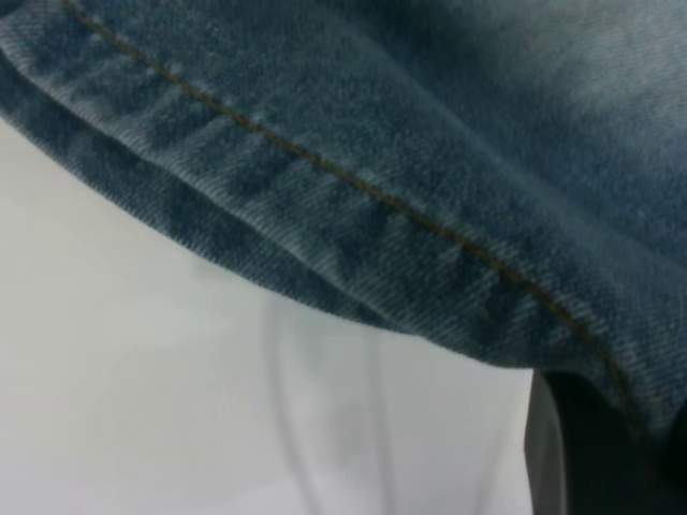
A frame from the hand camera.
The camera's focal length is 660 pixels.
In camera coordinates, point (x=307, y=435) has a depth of 241 millimeters.
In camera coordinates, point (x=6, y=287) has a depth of 210 millimeters.
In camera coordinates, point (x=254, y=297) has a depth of 218 millimeters.
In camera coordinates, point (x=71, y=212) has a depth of 202 millimeters.
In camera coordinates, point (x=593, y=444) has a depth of 95 millimeters.
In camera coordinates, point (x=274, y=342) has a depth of 226 millimeters.
